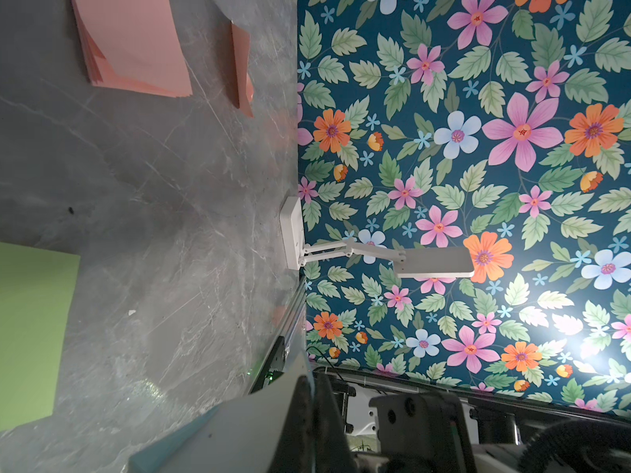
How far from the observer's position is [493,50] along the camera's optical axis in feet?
1.628

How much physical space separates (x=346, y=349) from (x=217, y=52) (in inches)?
30.08

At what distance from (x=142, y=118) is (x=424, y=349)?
0.804 metres

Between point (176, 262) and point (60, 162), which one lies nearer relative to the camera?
point (60, 162)

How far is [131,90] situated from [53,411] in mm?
183

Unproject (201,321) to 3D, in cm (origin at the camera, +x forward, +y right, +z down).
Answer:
(27.5, -11.8, 8.3)

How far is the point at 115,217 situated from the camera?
0.570 ft

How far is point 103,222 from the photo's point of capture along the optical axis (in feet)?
0.545

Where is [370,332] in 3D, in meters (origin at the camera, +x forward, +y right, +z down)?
(0.772, 0.161, 0.266)

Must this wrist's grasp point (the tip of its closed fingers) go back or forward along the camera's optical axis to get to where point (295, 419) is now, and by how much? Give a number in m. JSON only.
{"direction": "back", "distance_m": 0.022}

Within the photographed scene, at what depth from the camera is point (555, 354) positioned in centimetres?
66.9

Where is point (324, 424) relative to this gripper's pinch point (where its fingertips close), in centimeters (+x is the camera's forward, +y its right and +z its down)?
(-2.7, 0.1, -0.6)

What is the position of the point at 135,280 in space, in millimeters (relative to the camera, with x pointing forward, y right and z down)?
(192, -130, 30)

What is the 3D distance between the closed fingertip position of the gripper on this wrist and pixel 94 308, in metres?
0.155

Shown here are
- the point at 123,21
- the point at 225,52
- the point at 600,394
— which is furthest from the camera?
the point at 600,394

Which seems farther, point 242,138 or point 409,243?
point 409,243

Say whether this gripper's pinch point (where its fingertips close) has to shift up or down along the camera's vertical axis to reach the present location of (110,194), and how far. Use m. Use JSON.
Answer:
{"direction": "up", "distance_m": 0.076}

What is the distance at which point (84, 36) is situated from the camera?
0.143 m

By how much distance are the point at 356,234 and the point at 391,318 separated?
0.252 meters

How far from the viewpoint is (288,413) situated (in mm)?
75

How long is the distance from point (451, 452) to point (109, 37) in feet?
0.874

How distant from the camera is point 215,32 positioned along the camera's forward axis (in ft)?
0.866

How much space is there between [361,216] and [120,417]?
56.9cm

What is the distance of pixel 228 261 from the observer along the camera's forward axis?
0.324 meters

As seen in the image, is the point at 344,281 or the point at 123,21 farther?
the point at 344,281

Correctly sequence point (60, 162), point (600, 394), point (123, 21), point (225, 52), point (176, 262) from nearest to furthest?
1. point (60, 162)
2. point (123, 21)
3. point (176, 262)
4. point (225, 52)
5. point (600, 394)

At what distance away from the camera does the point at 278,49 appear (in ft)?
1.389
